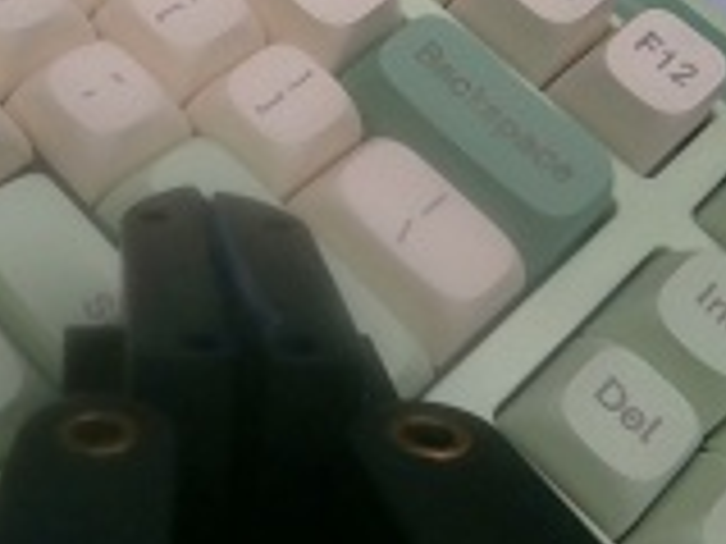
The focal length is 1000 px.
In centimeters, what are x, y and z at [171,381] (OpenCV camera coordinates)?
(-1.5, 0.8, 7.6)

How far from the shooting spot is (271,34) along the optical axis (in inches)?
5.41

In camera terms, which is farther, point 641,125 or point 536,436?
point 641,125

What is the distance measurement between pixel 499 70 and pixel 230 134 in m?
0.038

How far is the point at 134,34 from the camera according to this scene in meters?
0.128

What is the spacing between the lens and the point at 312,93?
13.0cm

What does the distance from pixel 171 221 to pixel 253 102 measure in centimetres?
3.7

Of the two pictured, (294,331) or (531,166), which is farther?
(531,166)

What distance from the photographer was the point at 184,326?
7.9cm

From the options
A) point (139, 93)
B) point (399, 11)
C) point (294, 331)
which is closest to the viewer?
point (294, 331)

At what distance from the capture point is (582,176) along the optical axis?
0.444 ft

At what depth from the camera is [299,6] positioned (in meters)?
0.135

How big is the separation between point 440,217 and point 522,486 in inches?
2.36

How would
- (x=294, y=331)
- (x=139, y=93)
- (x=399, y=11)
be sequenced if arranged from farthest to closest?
1. (x=399, y=11)
2. (x=139, y=93)
3. (x=294, y=331)

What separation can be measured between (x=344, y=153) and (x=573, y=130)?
0.098ft

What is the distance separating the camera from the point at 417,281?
122 mm

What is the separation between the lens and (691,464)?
12.8 centimetres

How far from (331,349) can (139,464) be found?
0.019 metres

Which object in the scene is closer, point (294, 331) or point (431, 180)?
point (294, 331)

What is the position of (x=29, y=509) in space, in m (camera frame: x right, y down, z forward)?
(-0.021, 0.015, 0.060)

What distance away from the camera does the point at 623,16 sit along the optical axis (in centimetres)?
15.5

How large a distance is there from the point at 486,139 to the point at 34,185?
5.8 cm

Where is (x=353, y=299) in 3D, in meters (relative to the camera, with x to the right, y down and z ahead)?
(-0.001, 0.003, 0.122)
